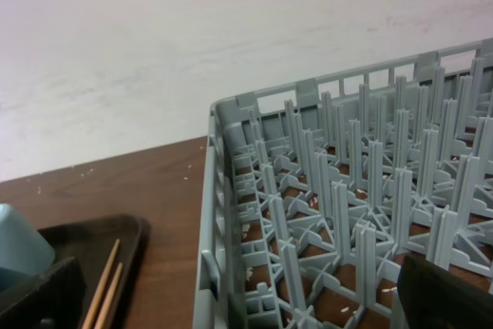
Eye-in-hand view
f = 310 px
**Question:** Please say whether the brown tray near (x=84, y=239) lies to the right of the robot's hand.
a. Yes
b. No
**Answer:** b

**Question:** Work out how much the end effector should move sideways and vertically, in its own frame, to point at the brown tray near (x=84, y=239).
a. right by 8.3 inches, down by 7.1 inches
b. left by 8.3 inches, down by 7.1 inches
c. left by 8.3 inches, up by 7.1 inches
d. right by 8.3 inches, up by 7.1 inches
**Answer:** b

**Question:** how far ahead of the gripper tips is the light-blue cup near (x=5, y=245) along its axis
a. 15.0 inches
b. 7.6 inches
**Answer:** b

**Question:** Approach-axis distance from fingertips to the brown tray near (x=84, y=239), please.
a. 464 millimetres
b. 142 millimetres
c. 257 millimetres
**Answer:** c

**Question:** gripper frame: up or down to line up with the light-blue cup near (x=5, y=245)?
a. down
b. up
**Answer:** a

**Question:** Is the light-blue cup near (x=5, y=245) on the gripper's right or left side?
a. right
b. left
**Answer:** b

